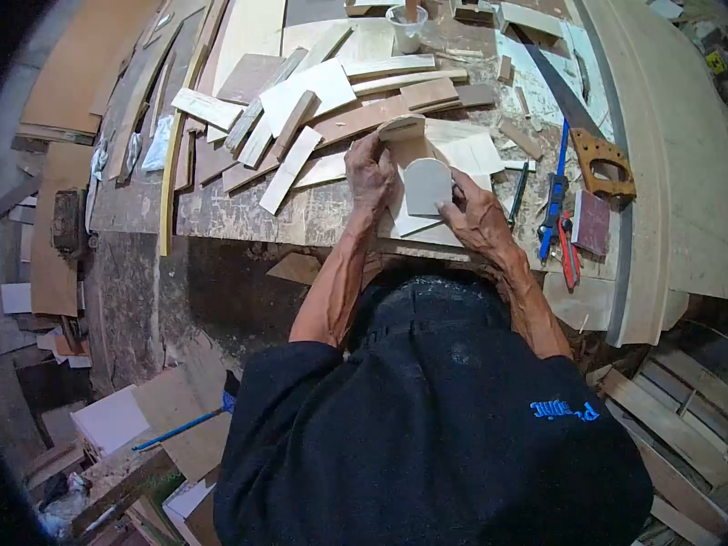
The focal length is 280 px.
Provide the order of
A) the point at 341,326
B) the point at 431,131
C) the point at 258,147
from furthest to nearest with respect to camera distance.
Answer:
the point at 258,147 > the point at 431,131 > the point at 341,326

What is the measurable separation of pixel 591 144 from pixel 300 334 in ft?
1.968

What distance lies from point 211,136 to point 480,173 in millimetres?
523

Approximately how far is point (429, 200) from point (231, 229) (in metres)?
0.376

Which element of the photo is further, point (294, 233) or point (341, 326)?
point (294, 233)

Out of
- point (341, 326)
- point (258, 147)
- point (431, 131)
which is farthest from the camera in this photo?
point (258, 147)

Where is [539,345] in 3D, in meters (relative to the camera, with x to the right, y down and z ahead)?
(0.225, 0.096, 0.302)

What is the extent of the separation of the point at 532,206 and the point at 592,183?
141 mm

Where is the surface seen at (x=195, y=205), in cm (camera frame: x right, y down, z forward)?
(-37.4, -14.5, 52.1)

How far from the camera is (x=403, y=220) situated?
425mm

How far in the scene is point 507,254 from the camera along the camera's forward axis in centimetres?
31.7

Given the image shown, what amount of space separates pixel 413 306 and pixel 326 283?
12.9 centimetres

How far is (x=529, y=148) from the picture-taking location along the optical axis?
398 mm

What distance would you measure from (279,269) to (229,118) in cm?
104.9

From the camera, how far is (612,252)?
0.384 m

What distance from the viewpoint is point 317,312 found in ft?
1.173

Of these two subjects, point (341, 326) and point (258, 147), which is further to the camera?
point (258, 147)

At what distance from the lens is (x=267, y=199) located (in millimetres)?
473

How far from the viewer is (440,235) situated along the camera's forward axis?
41.8cm

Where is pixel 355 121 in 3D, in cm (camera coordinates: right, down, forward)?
(-1.8, -25.4, 42.2)

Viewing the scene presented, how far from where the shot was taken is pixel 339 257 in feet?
1.252

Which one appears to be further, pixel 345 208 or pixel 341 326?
pixel 345 208

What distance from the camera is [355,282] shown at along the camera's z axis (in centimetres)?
38.4
